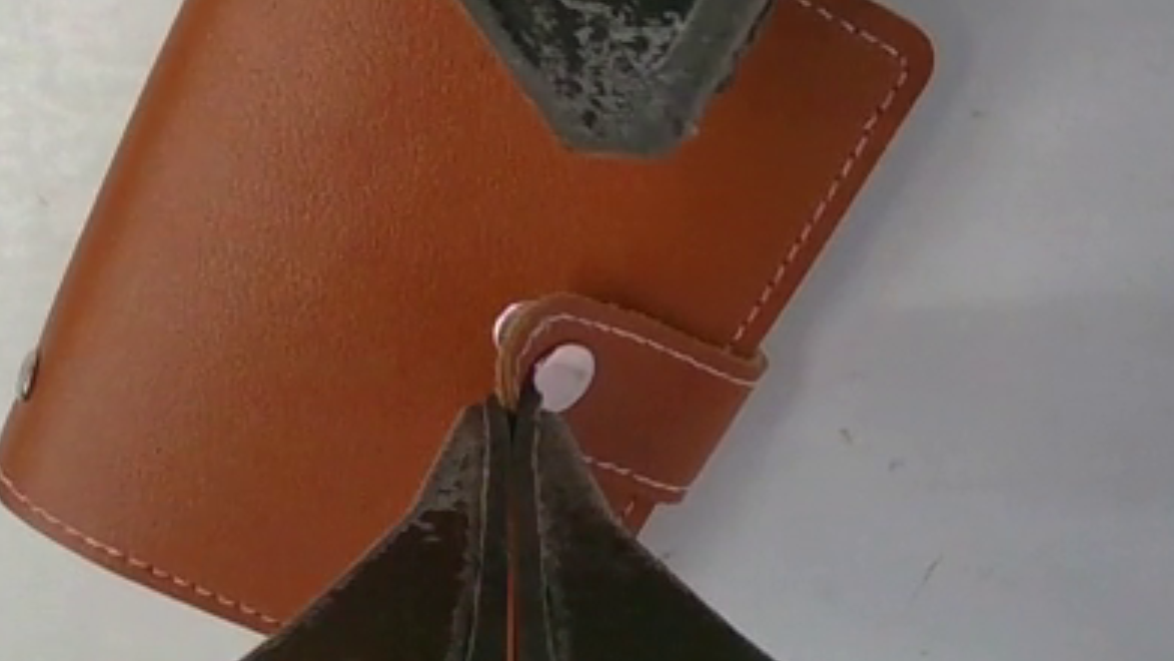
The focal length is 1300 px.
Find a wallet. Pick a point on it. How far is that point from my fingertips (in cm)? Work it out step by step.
Where the fingertips would meet: pixel (510, 433), depth ≈ 14.9 cm
Wallet: pixel (358, 241), depth ≈ 14.5 cm
Ahead = object depth - fingertip depth = 14.5 - 14.9 = -0.4 cm
Right of the fingertips ≈ -1.7 cm
Down from the fingertips ≈ -2.2 cm
Total distance = √(ahead² + right² + down²) = √((-0.4)² + (-1.7)² + (-2.2)²) = 2.8 cm
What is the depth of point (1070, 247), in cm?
17.3
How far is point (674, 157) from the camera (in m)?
0.14
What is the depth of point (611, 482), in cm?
15.7
